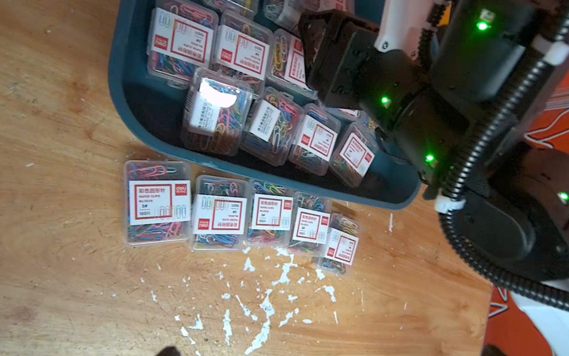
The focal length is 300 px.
Work out which of point x=325, y=234 and the counter at x=30, y=255 is closer to the camera. Answer: counter at x=30, y=255
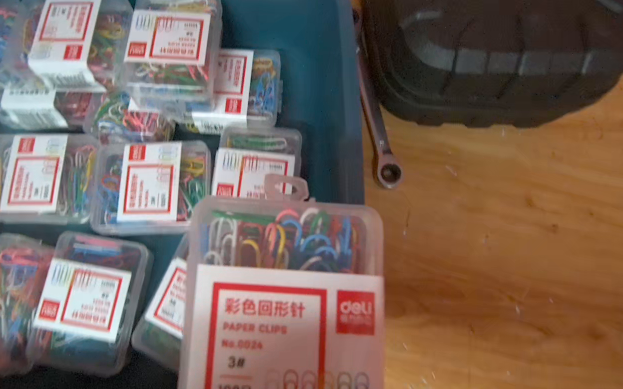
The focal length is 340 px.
Work out which of point x=129, y=45 and the small metal wrench at x=375, y=133 is closer to the camera. Answer: point x=129, y=45
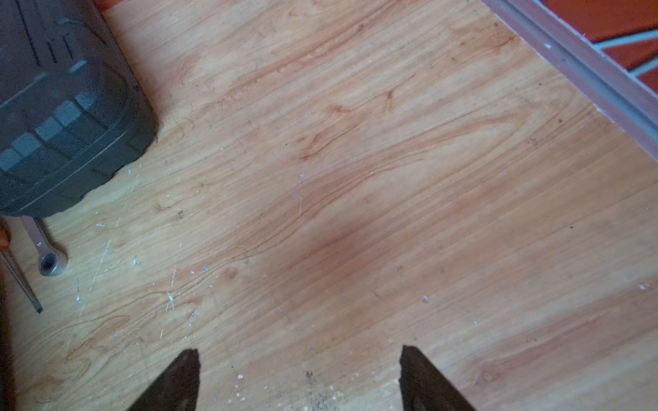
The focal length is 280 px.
Work out which of point x=141, y=109 and point x=280, y=369 is closer to the camera. Answer: point x=280, y=369
